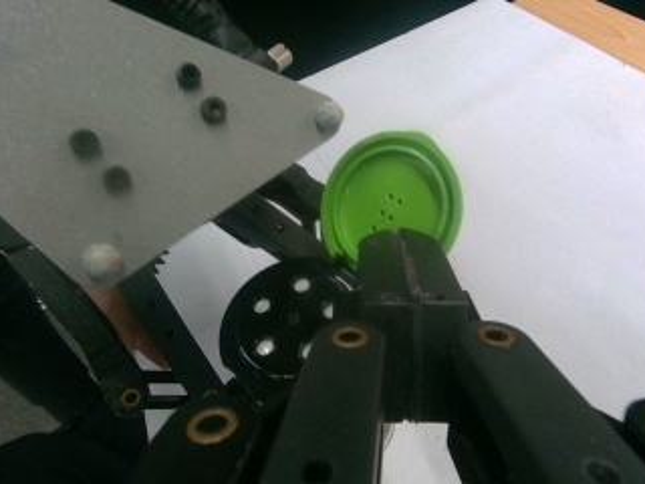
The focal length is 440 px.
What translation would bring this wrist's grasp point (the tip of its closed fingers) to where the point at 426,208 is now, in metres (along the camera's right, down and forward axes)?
(0.012, -0.016, 0.011)

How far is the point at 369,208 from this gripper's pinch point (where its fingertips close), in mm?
22

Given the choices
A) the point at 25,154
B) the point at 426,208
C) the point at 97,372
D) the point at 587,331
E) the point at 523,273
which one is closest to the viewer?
the point at 25,154

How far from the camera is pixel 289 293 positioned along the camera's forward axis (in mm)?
120

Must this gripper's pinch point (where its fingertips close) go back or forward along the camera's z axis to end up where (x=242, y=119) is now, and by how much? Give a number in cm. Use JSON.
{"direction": "back", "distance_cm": 4.1}

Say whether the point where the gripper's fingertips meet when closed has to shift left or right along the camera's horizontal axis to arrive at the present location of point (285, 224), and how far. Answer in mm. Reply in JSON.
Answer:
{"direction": "left", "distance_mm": 29}

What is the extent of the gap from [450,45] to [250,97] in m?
0.473

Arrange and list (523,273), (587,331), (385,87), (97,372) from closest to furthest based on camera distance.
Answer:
(97,372) → (587,331) → (523,273) → (385,87)

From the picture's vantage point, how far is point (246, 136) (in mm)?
71

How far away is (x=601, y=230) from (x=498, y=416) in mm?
292

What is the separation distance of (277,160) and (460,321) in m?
0.050

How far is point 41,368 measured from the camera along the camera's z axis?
1.556 feet

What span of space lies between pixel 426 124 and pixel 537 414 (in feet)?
1.240

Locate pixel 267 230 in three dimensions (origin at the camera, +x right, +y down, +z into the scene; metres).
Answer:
(-0.017, -0.003, 0.139)

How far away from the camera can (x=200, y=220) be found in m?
0.068

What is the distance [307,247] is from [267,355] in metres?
0.043

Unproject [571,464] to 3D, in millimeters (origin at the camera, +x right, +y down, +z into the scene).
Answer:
(31, 28, 52)

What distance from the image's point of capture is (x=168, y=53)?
2.55 inches

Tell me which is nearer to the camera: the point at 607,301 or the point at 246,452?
the point at 246,452

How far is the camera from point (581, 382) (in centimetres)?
24.3

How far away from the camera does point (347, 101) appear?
1.497 ft

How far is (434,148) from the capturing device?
0.116 meters

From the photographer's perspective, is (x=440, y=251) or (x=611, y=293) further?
(x=611, y=293)

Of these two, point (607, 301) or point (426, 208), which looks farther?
point (607, 301)

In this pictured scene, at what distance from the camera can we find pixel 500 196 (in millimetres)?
337

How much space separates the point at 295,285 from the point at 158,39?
0.071 metres

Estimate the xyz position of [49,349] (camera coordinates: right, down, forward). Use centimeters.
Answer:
(-28.0, 11.1, 47.2)
